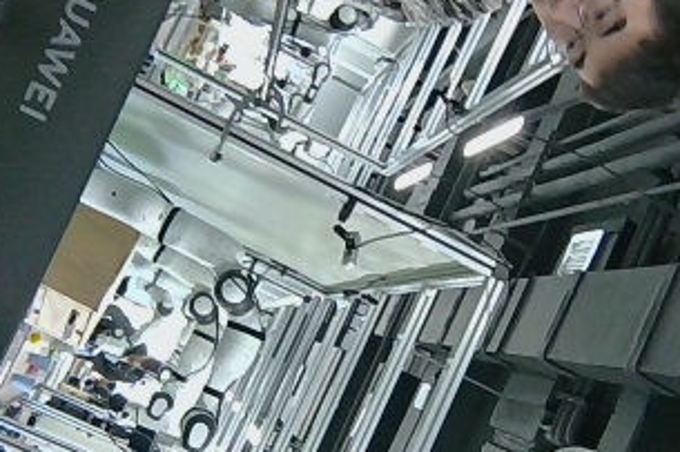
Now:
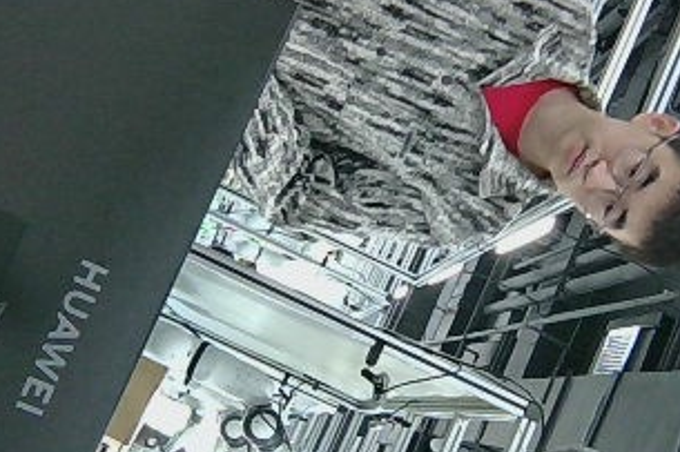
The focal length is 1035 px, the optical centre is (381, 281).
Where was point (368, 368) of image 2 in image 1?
[340, 224]
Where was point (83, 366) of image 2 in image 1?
[84, 72]
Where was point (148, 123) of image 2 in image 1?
out of view
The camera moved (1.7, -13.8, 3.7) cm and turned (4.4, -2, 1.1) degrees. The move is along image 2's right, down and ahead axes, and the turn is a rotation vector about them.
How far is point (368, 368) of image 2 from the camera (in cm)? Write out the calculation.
Match in image 1: (340, 224)
Lens distortion: small
Without the rotation = (340, 224) rotated by (-4.4, 2, -1.1) degrees = (376, 304)
Shift in y = 304 - 368 = -64 px
Pixels from centre = 304 - 281 = 23 px
Depth = (focal length * move down - pixels from centre * move ahead) / shift = (1035 * (-13.8) - 23 * 3.7) / (-64) = (-14283 - 85.1) / (-64) = -14368.1 / (-64) = 224.5 cm
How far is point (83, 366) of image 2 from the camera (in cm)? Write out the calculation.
Match in image 1: (84, 72)
Lens distortion: small
Without the rotation = (84, 72) rotated by (-4.4, 2, -1.1) degrees = (123, 160)
Shift in y = 160 - 366 = -206 px
Pixels from centre = 160 - 281 = -121 px
Depth = (focal length * move down - pixels from centre * move ahead) / shift = (1035 * (-13.8) - (-121) * 3.7) / (-206) = (-14283 - (-447.7)) / (-206) = -13835.3 / (-206) = 67.2 cm
